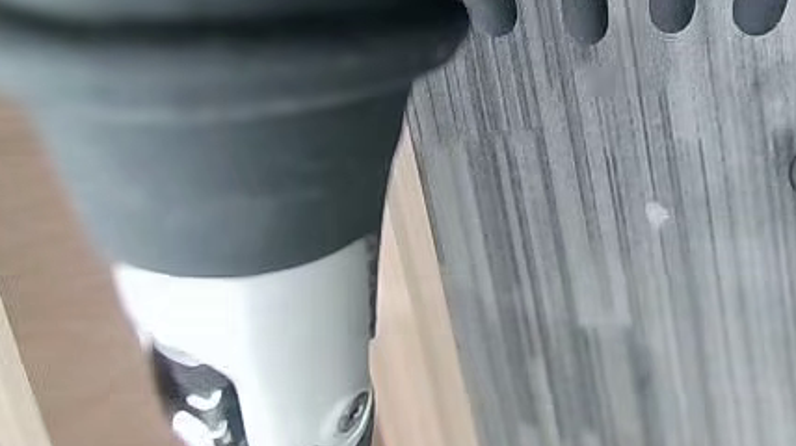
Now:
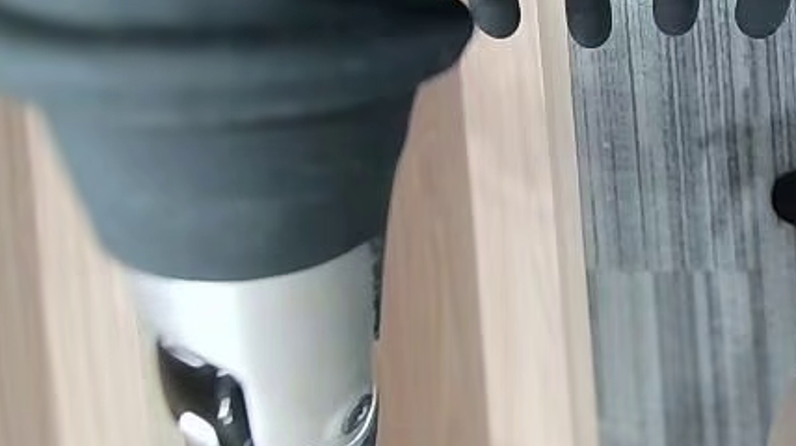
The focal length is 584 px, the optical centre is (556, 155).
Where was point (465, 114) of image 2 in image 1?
hidden
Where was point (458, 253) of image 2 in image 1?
hidden
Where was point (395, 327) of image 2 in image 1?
hidden
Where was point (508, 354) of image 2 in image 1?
hidden
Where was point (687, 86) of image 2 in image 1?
hidden
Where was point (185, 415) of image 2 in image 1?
on the gripper
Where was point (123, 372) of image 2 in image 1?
out of view
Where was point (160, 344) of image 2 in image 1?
on the gripper
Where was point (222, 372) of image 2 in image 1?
on the gripper
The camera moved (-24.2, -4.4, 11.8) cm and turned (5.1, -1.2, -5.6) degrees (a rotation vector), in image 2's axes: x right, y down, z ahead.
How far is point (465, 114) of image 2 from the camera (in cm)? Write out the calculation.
In image 1: hidden, so can't triangulate
Estimated depth ≈ 65.8 cm
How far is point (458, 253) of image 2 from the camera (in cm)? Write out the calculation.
In image 1: hidden, so can't triangulate
Estimated depth ≈ 66.7 cm
